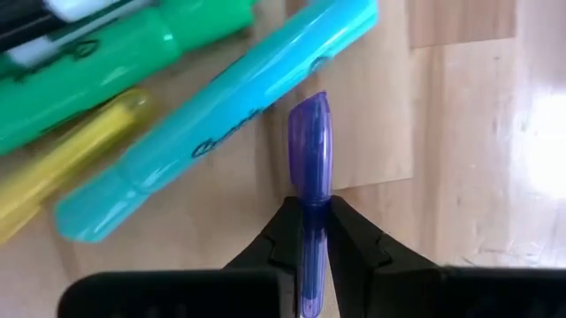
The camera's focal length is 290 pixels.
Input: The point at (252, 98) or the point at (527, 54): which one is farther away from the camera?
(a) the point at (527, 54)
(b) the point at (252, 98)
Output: a
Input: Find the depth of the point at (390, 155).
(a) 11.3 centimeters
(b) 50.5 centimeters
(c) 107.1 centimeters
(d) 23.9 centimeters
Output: a
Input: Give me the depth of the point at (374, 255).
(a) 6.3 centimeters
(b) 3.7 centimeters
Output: a
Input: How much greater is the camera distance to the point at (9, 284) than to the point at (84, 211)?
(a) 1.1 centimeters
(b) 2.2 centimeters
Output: b
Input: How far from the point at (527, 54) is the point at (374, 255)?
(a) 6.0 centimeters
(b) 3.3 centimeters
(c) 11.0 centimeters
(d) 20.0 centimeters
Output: c
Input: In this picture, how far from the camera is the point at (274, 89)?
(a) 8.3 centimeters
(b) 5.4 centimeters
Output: a
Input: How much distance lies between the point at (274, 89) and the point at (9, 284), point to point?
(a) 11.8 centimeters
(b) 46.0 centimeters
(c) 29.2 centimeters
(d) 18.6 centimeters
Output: a
